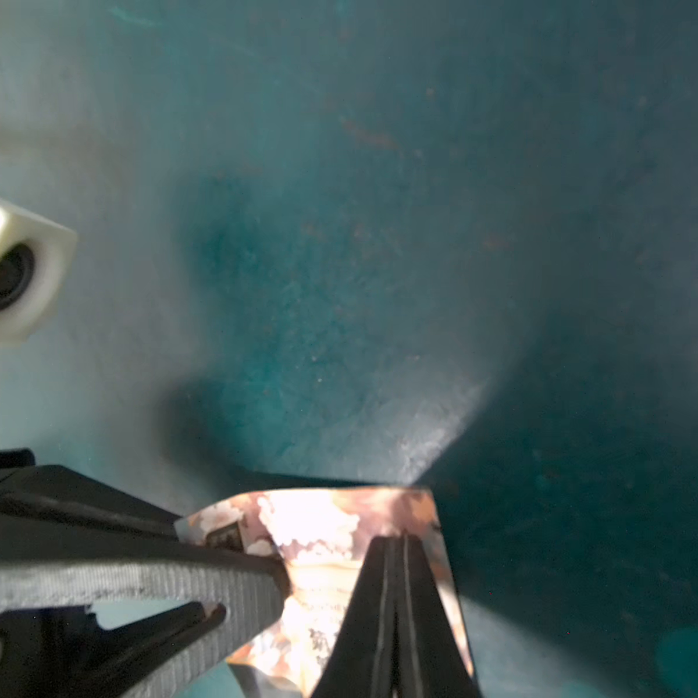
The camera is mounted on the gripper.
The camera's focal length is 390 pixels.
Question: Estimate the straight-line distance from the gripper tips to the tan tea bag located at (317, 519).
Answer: 23 millimetres, roughly.

